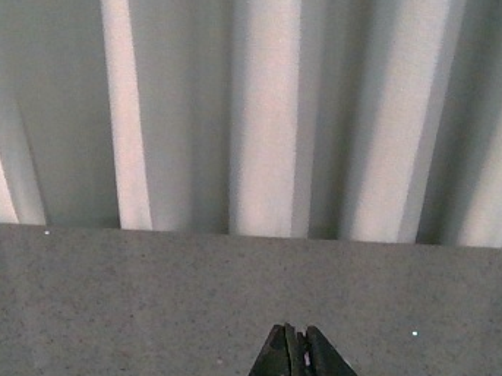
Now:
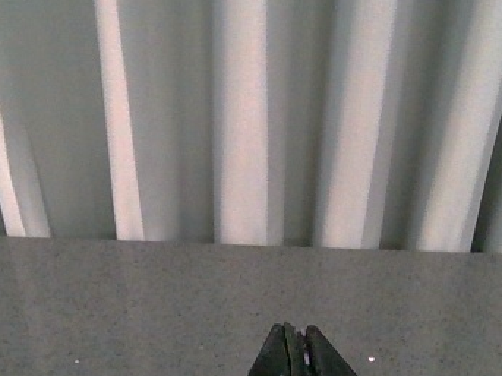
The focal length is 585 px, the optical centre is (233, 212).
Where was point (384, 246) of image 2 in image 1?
[421, 240]
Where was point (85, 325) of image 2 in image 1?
[85, 332]
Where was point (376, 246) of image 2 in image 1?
[413, 240]
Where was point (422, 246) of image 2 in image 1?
[465, 241]
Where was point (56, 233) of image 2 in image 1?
[52, 219]
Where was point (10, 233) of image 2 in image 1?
[1, 219]
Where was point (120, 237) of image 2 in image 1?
[125, 226]
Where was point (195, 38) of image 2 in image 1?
[214, 0]
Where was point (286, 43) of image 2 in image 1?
[322, 7]
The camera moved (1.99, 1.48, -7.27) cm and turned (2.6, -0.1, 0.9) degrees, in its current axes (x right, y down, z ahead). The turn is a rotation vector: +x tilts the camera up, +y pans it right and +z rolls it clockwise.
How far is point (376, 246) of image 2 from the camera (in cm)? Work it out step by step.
Same point in image 1: (413, 240)
Lens distortion: small
Corrected for the turn = (413, 240) rotated by (-2.6, 0.1, -0.9) degrees = (415, 264)
Parallax in x = 415 - 376 = 39 px
Pixels from centre = 415 - 233 = 182 px
Depth = (focal length · move right - pixels from centre · move ahead) / parallax = (585 · 1.99 - 182 · (-7.27)) / 39 = (1164.15 - (-1323.14)) / 39 = 2487.29 / 39 = 63.8 cm
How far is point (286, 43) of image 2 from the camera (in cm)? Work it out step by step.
Same point in image 1: (322, 7)
Lens distortion: small
Corrected for the turn = (322, 7) rotated by (-2.6, 0.1, -0.9) degrees = (319, 35)
Parallax in x = 319 - 286 = 33 px
Pixels from centre = 319 - 233 = 86 px
Depth = (focal length · move right - pixels from centre · move ahead) / parallax = (585 · 1.99 - 86 · (-7.27)) / 33 = (1164.15 - (-625.22)) / 33 = 1789.37 / 33 = 54.2 cm
